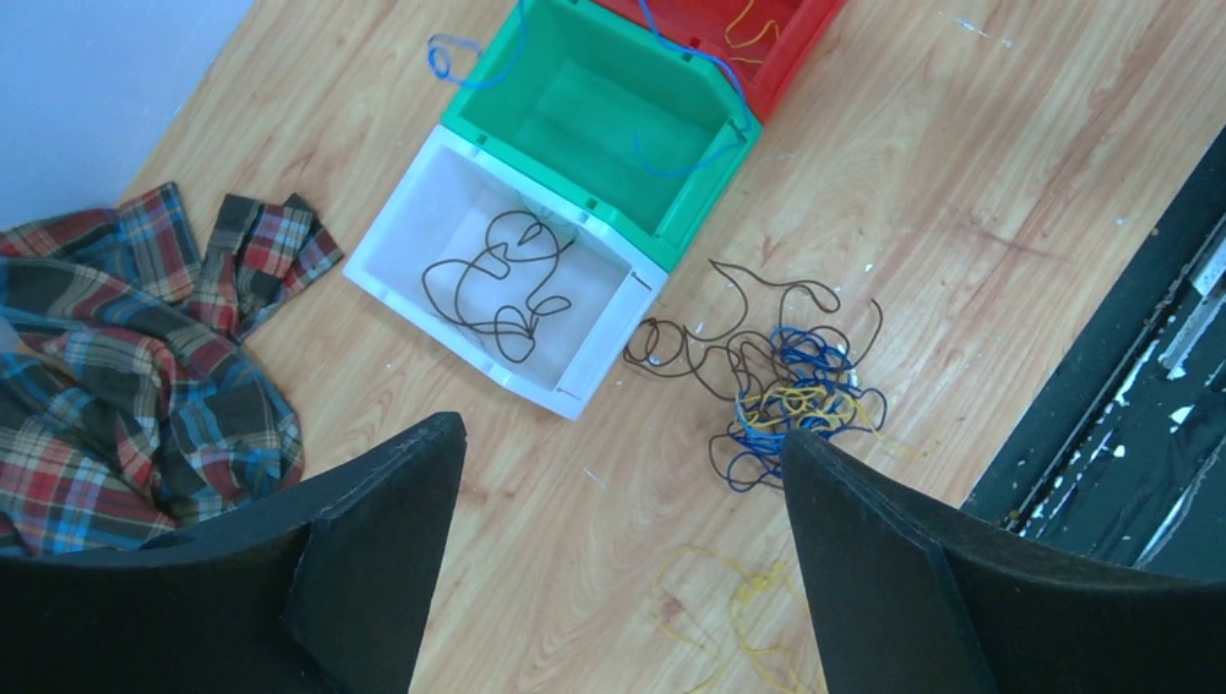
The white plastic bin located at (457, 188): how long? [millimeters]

184mm

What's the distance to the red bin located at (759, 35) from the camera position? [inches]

18.2in

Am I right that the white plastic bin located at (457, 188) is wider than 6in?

no

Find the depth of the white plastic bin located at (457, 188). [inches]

18.0in

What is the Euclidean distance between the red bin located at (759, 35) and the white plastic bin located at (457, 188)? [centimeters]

25.2cm

